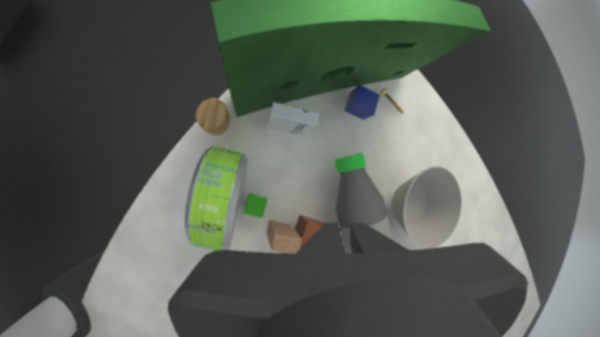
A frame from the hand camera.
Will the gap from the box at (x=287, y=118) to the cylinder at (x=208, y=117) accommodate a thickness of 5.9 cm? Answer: no
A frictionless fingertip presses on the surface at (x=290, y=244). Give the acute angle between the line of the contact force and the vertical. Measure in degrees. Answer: 1
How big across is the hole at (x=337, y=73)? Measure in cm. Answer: 3.1
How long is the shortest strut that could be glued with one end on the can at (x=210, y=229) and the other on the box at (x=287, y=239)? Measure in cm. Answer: 3.3
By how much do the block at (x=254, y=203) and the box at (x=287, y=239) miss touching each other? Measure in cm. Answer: 0.9
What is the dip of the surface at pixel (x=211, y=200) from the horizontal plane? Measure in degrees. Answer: 6
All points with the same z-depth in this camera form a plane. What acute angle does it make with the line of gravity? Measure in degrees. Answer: 78
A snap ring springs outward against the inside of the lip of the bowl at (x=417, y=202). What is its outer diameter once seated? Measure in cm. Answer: 9.1
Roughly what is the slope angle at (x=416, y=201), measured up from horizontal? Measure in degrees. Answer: 0
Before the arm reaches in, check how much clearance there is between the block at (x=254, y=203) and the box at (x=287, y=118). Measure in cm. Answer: 6.8
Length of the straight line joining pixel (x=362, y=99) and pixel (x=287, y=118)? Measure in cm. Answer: 9.5
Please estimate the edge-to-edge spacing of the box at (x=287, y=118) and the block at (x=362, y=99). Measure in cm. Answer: 4.9
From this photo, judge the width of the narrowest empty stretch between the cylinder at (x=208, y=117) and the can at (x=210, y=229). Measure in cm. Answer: 1.7
